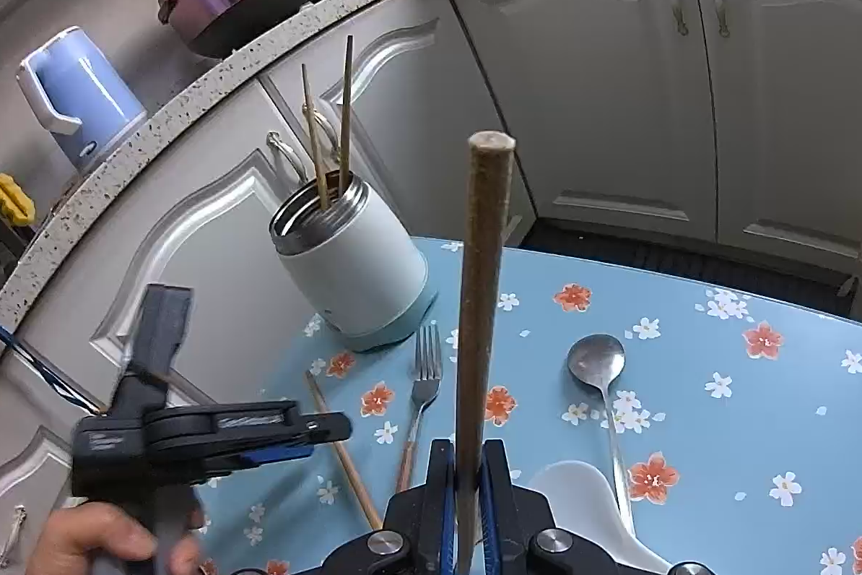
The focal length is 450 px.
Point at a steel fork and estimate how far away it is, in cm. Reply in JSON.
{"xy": [424, 379], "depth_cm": 33.7}
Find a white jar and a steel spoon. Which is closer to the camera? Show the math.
White jar: pixel (352, 263), depth ≈ 31.6 cm
Steel spoon: pixel (598, 365), depth ≈ 28.2 cm
Comparison: 28.2 < 31.6
Closer: steel spoon
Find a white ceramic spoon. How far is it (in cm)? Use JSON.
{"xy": [589, 500], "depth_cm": 22.9}
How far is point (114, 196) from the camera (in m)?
0.358
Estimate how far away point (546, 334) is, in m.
0.323
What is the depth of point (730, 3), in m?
0.425
